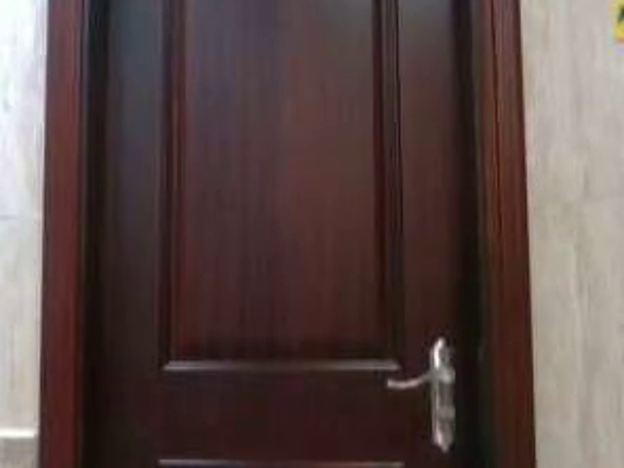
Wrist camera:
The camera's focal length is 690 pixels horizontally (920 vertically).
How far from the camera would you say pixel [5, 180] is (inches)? Approximately 47.5 inches
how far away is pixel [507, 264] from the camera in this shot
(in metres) Approximately 1.192 metres
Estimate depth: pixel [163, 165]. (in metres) Approximately 1.305 metres
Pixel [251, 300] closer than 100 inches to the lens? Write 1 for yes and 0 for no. 1
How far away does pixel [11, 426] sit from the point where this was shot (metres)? Approximately 1.130 metres
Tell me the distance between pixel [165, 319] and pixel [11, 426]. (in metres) Approximately 0.312 metres
